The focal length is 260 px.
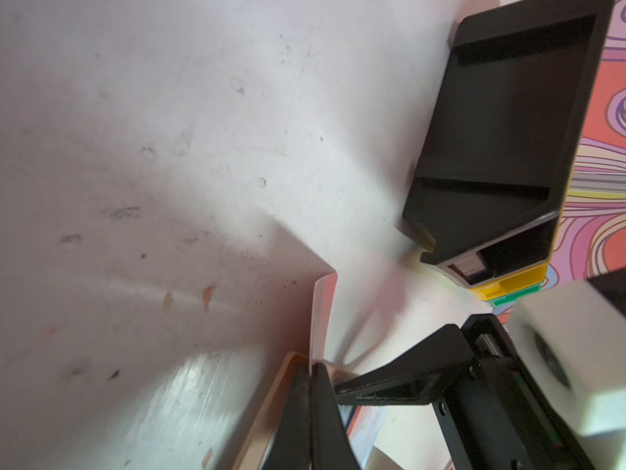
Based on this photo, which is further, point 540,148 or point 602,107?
point 602,107

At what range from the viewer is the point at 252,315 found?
0.334ft

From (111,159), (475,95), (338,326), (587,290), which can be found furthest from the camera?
(475,95)

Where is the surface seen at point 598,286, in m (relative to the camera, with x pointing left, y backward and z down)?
(-0.087, -0.082, 0.015)

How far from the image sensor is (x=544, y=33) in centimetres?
15.1

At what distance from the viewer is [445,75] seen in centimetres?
18.8

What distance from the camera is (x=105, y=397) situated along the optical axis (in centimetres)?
7.0

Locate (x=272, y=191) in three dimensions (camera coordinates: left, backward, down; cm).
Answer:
(1.5, -9.6, -1.5)

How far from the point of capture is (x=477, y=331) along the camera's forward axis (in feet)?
0.522

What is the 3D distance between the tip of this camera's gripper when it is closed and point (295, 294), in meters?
0.034

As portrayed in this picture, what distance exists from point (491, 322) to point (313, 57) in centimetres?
16.4

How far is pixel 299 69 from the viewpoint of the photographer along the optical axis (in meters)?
0.094

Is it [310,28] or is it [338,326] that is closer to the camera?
[310,28]

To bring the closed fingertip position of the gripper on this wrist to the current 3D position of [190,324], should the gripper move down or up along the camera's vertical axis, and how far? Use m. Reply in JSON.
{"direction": "up", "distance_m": 0.023}

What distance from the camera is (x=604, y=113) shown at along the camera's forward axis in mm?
508

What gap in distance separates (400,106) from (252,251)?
118 millimetres

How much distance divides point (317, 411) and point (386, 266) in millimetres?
122

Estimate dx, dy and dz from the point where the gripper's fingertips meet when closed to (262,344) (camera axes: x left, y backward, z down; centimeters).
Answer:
(1.8, -1.5, -0.7)

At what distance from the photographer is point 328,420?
0.223 ft

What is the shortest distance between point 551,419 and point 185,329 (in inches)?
6.41

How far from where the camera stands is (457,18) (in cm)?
18.8

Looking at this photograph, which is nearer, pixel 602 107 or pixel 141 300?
pixel 141 300

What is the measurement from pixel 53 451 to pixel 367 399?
0.477 feet

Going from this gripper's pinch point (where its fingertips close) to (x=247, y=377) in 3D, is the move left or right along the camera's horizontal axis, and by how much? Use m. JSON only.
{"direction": "left", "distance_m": 0.024}

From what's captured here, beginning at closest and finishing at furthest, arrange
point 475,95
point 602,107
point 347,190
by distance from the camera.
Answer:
point 347,190, point 475,95, point 602,107

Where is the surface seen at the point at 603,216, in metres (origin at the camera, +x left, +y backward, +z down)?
(-0.719, -0.662, -0.044)

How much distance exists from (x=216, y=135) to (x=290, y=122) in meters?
0.030
